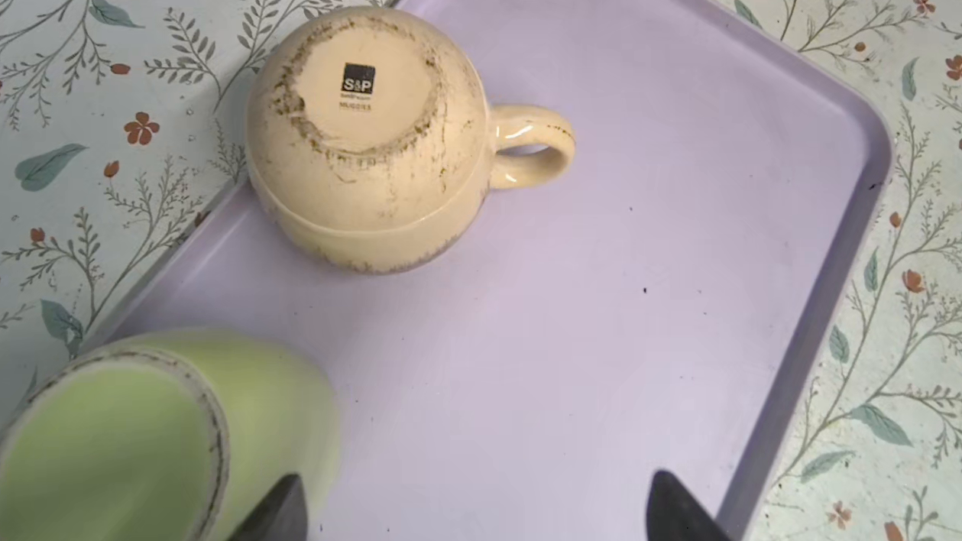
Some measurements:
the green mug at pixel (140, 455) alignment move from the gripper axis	0.083 meters left, 0.022 meters down
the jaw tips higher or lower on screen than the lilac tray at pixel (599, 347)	lower
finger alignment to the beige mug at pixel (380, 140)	0.030 meters left, 0.029 meters up
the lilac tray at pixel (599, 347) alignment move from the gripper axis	0.062 meters right, 0.079 meters down
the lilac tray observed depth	0.247 meters
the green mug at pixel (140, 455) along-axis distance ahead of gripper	0.030 meters
